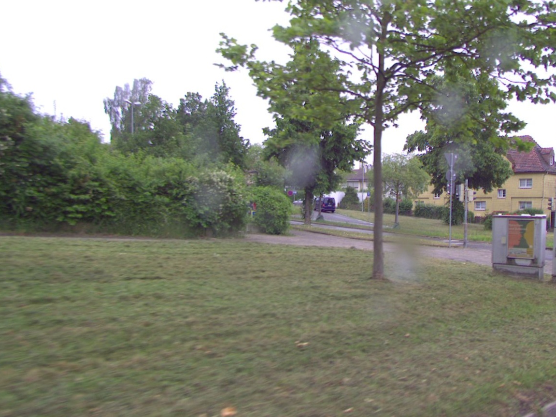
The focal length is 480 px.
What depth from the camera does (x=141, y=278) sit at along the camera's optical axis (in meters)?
7.24

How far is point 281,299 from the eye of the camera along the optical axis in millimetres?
6542

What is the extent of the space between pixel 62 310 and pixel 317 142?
2096 centimetres

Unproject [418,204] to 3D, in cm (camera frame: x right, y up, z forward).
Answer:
(1792, 49, 5962)

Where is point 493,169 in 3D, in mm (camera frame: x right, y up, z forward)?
(20174, 3542, 42857)

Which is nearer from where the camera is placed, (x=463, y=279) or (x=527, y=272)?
(x=463, y=279)

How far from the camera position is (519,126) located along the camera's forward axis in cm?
757

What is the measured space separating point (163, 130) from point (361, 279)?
32.9m

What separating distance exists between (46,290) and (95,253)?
10.2 feet

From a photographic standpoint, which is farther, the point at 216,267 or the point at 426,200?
the point at 426,200

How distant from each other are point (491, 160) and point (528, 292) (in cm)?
3799

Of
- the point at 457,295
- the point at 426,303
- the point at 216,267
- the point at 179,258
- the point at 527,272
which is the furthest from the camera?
the point at 527,272

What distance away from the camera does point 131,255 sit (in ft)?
30.0

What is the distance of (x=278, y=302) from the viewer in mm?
6409

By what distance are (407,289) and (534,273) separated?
4476 mm

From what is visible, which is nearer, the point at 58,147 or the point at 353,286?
the point at 353,286

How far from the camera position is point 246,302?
6.20 metres

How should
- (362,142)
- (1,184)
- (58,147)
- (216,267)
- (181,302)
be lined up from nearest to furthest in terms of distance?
(181,302)
(216,267)
(1,184)
(58,147)
(362,142)

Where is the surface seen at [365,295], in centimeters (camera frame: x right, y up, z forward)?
(135, -128, 717)

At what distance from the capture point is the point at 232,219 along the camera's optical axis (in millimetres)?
18063

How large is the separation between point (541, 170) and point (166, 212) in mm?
50032

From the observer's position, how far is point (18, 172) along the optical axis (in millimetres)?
13814

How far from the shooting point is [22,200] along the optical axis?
45.3 feet
